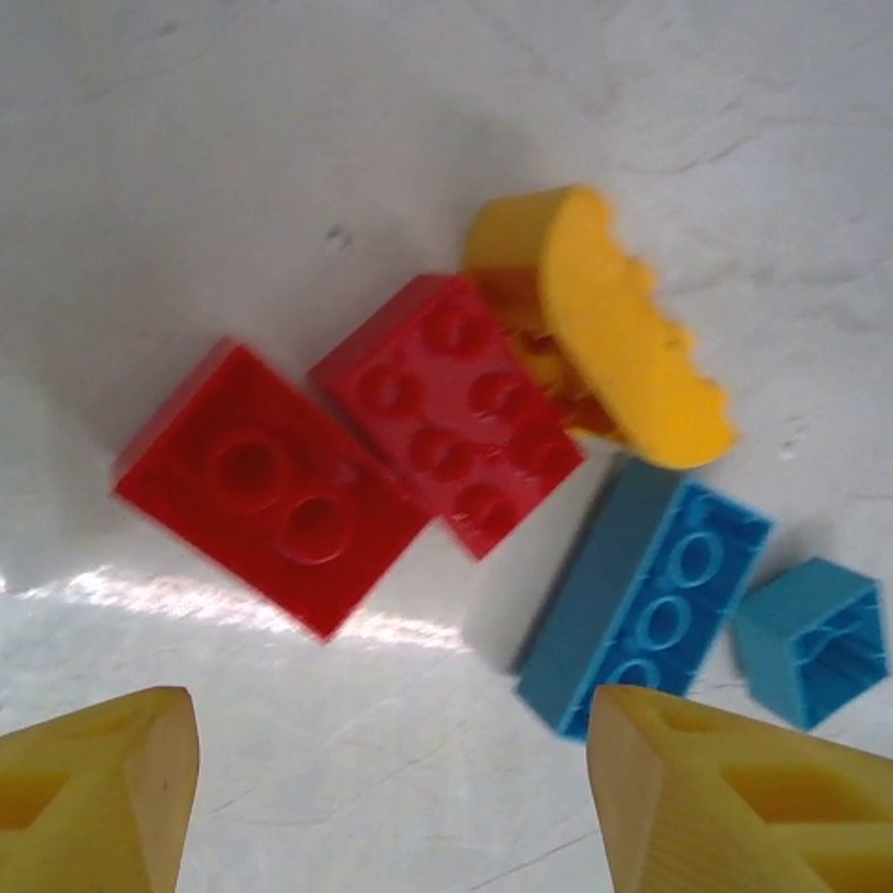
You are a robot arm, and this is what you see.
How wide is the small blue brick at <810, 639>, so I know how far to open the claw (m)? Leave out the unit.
0.042

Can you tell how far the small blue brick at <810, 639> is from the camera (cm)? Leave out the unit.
19.7

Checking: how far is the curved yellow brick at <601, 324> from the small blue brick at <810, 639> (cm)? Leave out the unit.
12.6

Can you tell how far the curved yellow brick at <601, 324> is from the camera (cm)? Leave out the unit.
12.9

